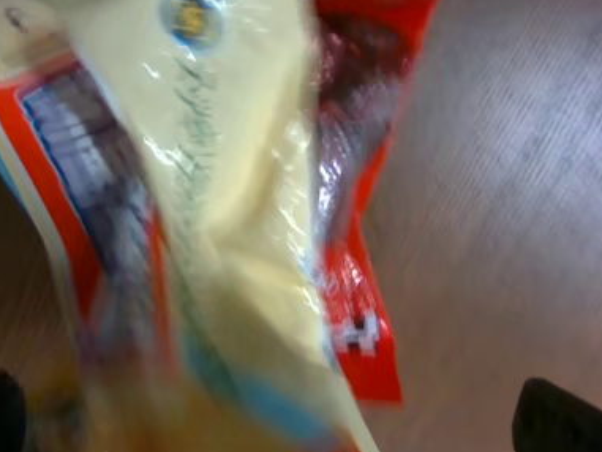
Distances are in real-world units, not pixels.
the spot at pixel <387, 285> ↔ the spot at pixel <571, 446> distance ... 147 mm.
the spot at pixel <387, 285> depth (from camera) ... 227 mm.
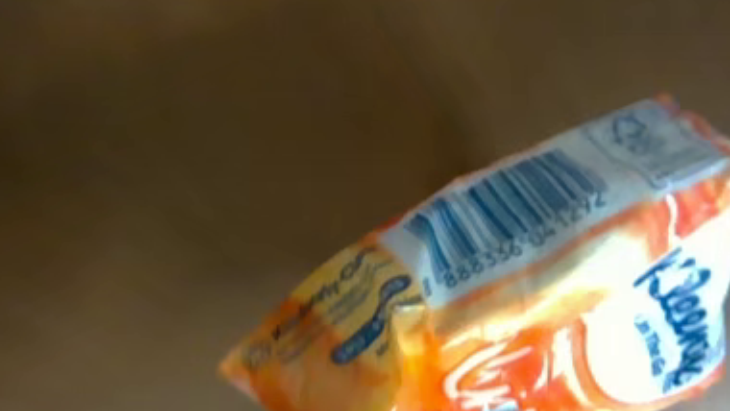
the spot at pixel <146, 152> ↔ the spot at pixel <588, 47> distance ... 105 mm.
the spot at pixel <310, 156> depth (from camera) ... 147 mm.
